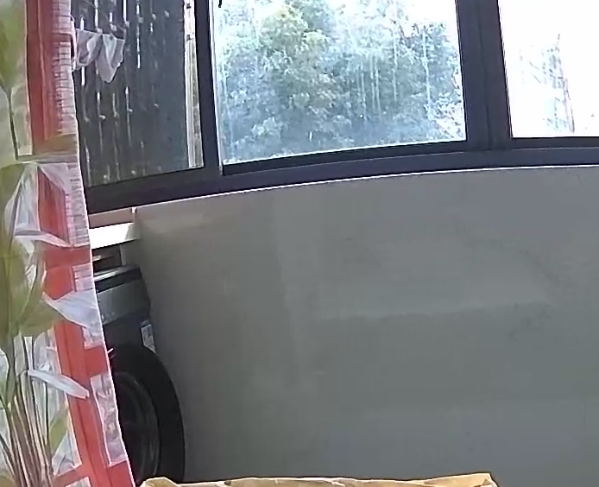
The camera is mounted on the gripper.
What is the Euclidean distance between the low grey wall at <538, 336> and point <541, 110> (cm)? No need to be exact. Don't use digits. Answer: Fifty-nine centimetres.
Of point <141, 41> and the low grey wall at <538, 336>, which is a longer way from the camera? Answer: Point <141, 41>.
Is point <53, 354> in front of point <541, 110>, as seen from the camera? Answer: Yes.
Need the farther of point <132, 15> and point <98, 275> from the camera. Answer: Point <132, 15>.
